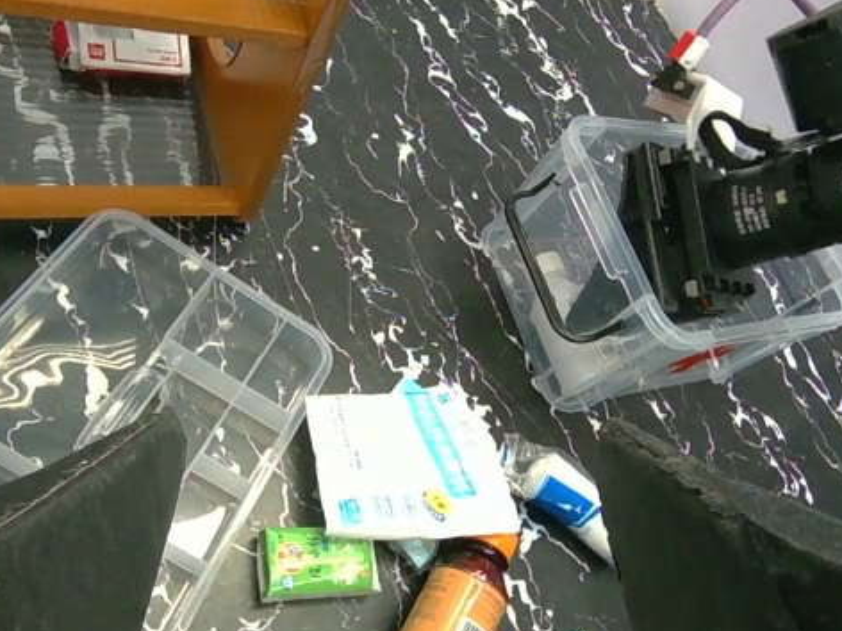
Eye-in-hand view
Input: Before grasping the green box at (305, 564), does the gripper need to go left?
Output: yes
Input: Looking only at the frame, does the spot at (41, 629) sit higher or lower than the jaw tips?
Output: The spot at (41, 629) is lower in the frame.
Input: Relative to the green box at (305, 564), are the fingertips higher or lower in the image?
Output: In the image, the fingertips appear higher than the green box at (305, 564).
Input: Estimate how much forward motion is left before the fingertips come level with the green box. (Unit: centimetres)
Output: Estimated 6.0 centimeters.
